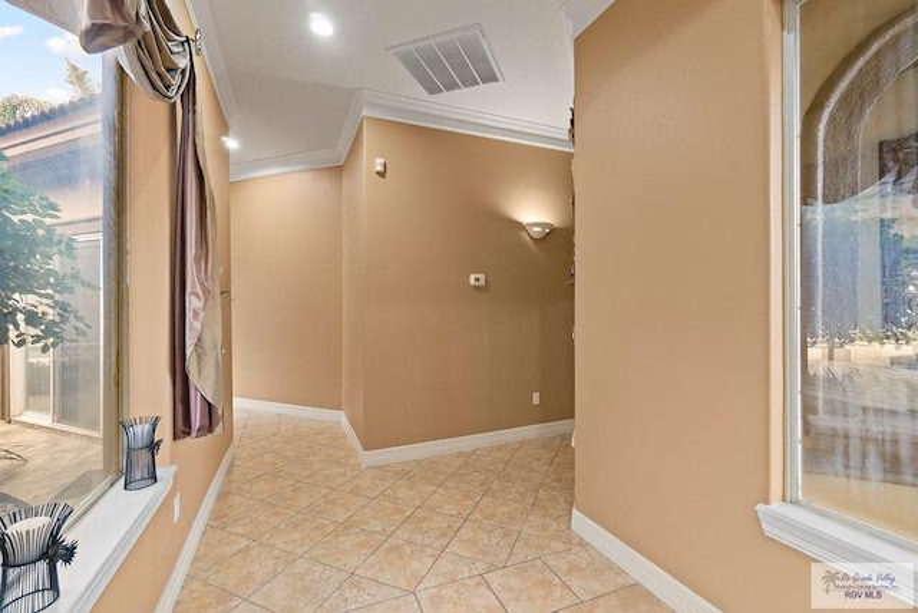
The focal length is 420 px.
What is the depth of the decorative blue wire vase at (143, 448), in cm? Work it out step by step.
Edges: (140, 416), (144, 488)
Physical size ≈ 26.3 cm
Size in pixels = √((144 − 140)² + (488 − 416)²) = 72 px
Distance from the camera = focal length × physical size ÷ size in pixels = 420 × 26.3 ÷ 72 = 153.4 cm
